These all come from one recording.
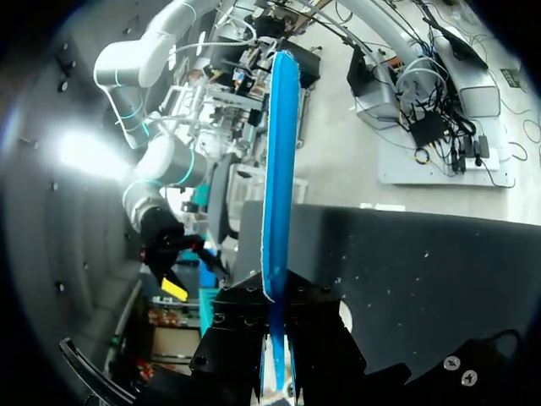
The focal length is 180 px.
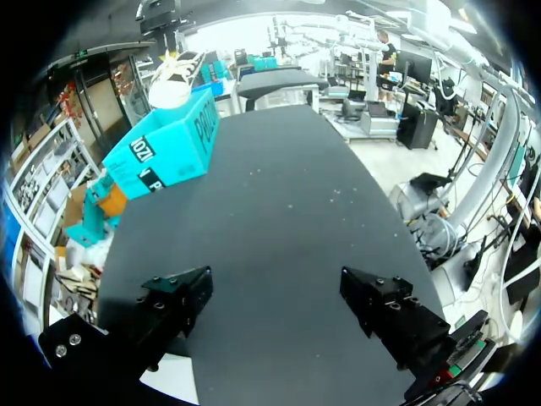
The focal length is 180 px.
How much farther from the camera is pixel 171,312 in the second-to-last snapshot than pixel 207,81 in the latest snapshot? 1552 mm
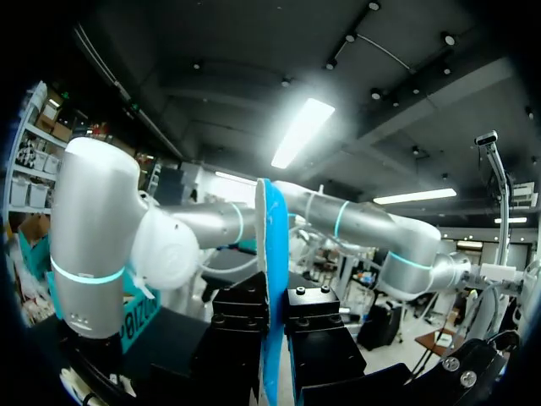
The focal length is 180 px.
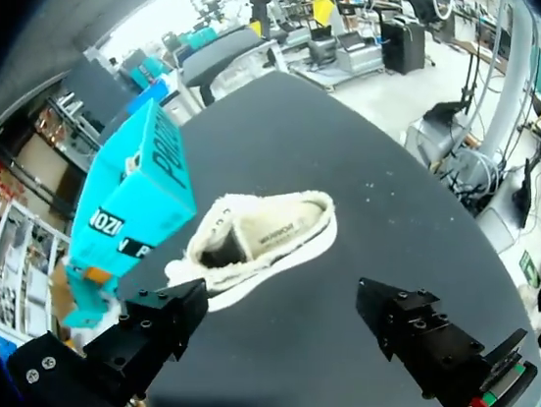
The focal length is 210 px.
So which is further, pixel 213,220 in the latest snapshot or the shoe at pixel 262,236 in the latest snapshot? the shoe at pixel 262,236 in the latest snapshot
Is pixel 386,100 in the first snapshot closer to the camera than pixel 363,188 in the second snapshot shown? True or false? false
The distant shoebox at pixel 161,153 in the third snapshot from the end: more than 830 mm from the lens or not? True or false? false
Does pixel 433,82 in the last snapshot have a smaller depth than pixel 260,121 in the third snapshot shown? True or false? true
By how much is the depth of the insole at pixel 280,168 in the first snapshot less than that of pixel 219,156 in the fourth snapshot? 387 mm
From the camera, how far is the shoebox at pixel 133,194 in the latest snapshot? 286 mm
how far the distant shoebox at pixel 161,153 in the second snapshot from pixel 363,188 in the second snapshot 459 mm
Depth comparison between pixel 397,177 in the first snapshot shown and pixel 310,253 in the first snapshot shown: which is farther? pixel 397,177 in the first snapshot shown
